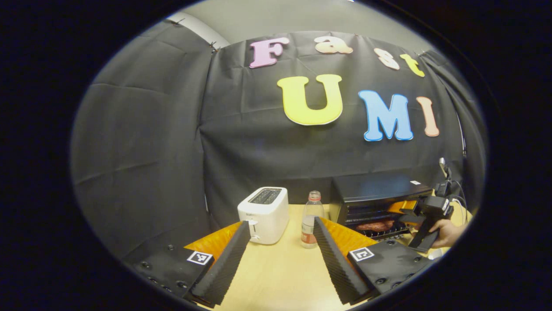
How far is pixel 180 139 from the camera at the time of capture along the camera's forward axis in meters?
0.601

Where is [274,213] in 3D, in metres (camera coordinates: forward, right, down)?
(0.398, -0.004, 0.201)

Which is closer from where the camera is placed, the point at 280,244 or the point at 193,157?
the point at 280,244

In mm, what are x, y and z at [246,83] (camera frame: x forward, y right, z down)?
(751, -183, -505)

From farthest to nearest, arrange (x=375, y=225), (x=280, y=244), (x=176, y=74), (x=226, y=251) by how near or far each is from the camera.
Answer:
(x=176, y=74) > (x=280, y=244) > (x=375, y=225) > (x=226, y=251)

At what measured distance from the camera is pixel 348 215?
13.43 inches

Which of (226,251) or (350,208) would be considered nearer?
(226,251)

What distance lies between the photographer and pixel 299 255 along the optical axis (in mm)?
338

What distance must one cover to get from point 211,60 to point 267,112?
761 mm

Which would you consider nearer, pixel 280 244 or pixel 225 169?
pixel 280 244

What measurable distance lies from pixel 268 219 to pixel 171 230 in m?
0.539

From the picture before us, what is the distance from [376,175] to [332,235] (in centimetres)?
57.2

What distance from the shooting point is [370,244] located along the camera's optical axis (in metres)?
0.066

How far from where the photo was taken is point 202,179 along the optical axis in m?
0.731

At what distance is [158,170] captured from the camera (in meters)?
0.471

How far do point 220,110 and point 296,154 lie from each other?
0.551 metres

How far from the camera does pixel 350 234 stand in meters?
0.090

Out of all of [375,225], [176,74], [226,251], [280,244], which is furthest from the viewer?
[176,74]

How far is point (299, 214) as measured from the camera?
0.630 meters

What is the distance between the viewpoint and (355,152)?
64.6 cm

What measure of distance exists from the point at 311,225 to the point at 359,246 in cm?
32.6

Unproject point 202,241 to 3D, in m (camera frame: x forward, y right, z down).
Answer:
(0.085, -0.062, 0.081)

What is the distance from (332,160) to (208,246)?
690 mm
